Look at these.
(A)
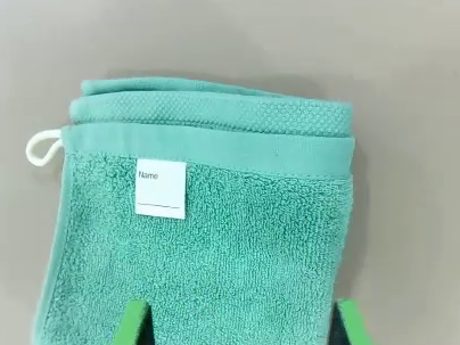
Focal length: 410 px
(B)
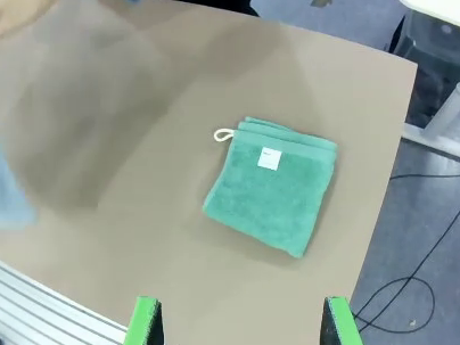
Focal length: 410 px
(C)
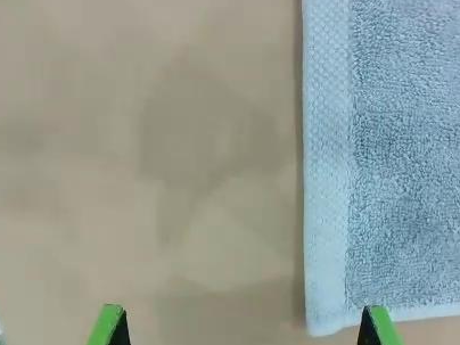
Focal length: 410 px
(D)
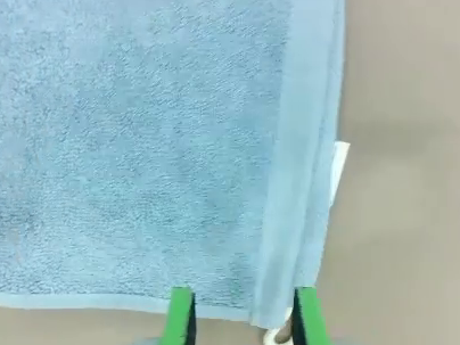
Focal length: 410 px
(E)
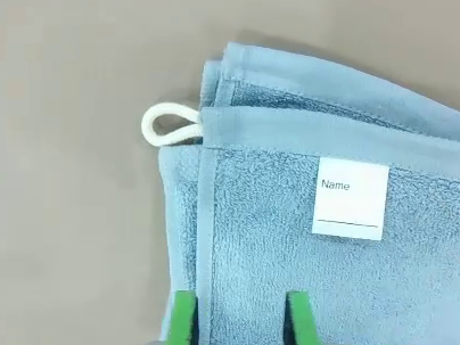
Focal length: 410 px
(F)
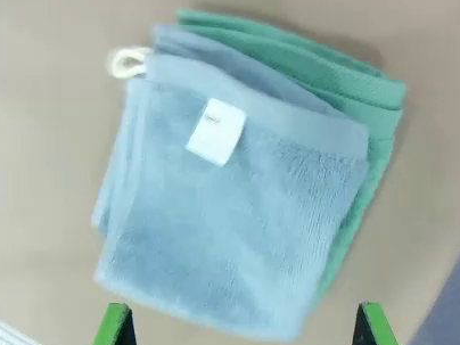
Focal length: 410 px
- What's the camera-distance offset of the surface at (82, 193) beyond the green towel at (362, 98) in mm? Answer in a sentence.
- In this image, the surface at (82, 193) is behind the green towel at (362, 98) by roughly 113 mm.
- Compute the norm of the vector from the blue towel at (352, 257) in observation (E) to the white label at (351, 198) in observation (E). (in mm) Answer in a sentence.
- The distance separating the blue towel at (352, 257) in observation (E) and the white label at (351, 198) in observation (E) is roughly 28 mm.
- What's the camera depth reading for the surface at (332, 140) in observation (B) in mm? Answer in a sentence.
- The estimated depth of the surface at (332, 140) in observation (B) from the camera is 665 mm.
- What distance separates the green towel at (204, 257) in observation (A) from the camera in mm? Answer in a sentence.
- Seen from the camera, the green towel at (204, 257) in observation (A) lies at a depth of 210 mm.
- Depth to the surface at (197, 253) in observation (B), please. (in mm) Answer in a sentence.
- Measured from the camera, the surface at (197, 253) in observation (B) is 649 mm away.
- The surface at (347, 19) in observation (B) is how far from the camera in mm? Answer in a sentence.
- The z-distance from the camera to the surface at (347, 19) in observation (B) is 1697 mm.
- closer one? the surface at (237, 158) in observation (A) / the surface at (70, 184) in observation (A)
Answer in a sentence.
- Of the two, the surface at (237, 158) in observation (A) and the surface at (70, 184) in observation (A), the one nearest the camera is the surface at (237, 158) in observation (A).
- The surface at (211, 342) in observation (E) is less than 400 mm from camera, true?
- yes
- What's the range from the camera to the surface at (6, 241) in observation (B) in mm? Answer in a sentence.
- The surface at (6, 241) in observation (B) appears at a camera distance of 707 mm.
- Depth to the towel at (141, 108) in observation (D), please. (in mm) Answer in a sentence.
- Relative to the camera, the towel at (141, 108) in observation (D) sits at a depth of 174 mm.
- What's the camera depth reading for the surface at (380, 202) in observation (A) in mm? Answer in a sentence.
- The estimated depth of the surface at (380, 202) in observation (A) from the camera is 213 mm.
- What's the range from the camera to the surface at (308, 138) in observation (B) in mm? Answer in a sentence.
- The camera is separated from the surface at (308, 138) in observation (B) by 640 mm.
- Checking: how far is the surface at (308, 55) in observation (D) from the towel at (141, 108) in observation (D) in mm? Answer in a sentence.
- The Euclidean distance from the surface at (308, 55) in observation (D) to the towel at (141, 108) in observation (D) measures 75 mm.
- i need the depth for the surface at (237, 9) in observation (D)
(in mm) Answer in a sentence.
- From the lens, the surface at (237, 9) in observation (D) is about 166 mm away.
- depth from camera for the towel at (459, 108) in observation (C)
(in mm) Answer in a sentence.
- From where the picture was taken, the towel at (459, 108) in observation (C) is about 143 mm away.
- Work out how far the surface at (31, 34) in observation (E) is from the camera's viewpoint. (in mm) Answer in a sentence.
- The surface at (31, 34) in observation (E) has a depth from the camera of 190 mm.
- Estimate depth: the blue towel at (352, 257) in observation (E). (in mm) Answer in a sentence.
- The blue towel at (352, 257) in observation (E) is at a depth of 181 mm.
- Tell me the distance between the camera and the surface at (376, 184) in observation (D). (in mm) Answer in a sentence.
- The distance between the camera and the surface at (376, 184) in observation (D) comes out to 183 mm.
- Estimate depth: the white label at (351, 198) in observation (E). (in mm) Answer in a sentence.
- The distance from the camera to the white label at (351, 198) in observation (E) is 179 mm.
